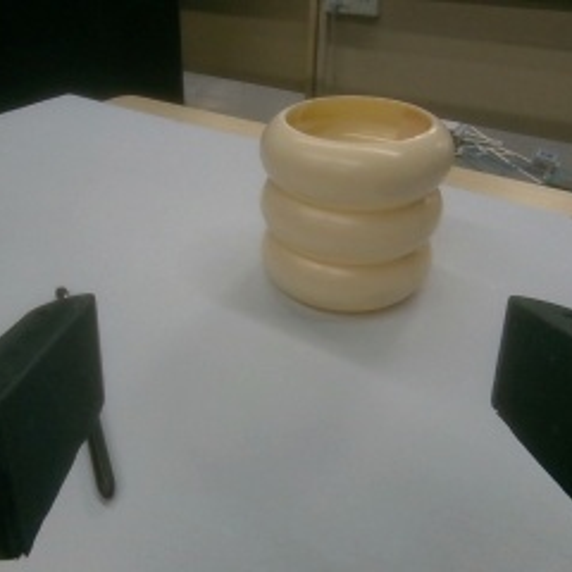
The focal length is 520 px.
Prompt: The brush near (101, 461) stays where it is. Does the holder near (358, 208) need to be moved left or right to reach it?
Response: Left.

Prompt: The holder near (358, 208) narrower than 18 cm? (yes/no)
Response: Yes.

Prompt: The brush near (101, 461) doesn't move. Which direction in the frame, up or down, does the holder near (358, 208) have to travel to reach it?
Response: Down.

